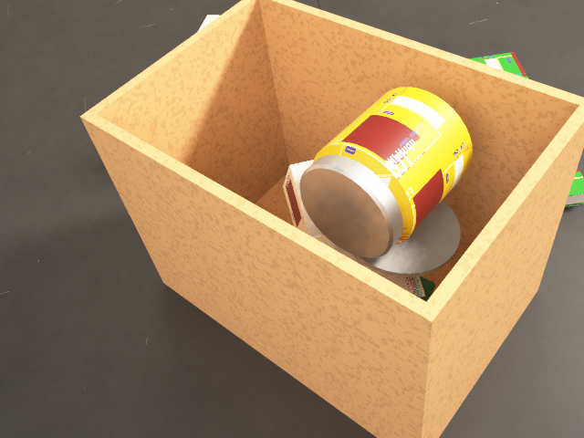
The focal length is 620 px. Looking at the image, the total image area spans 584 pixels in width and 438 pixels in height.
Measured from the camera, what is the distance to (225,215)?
0.40 meters

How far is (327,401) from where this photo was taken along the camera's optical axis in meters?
0.52

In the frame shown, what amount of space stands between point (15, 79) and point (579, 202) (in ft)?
2.52

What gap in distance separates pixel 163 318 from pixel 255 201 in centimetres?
16.3

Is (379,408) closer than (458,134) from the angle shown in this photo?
No

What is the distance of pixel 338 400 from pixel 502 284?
0.17 meters

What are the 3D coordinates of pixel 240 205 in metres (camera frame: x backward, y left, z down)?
(-0.379, 0.032, -0.008)

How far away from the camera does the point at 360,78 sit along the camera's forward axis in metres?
0.52

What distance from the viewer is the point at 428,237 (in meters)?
0.45

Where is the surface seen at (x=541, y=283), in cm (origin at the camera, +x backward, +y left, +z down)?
(-56.9, -23.1, 5.9)

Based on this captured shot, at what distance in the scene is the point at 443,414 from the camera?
1.502 feet

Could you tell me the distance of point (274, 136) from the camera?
25.48 inches

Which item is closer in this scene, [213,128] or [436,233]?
[436,233]

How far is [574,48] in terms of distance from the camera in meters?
0.78

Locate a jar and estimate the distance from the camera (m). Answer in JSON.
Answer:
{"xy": [386, 172], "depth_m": 0.382}

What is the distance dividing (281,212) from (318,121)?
4.44 inches

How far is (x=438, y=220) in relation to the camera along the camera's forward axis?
0.46 metres

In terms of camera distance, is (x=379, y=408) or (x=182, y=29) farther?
(x=182, y=29)
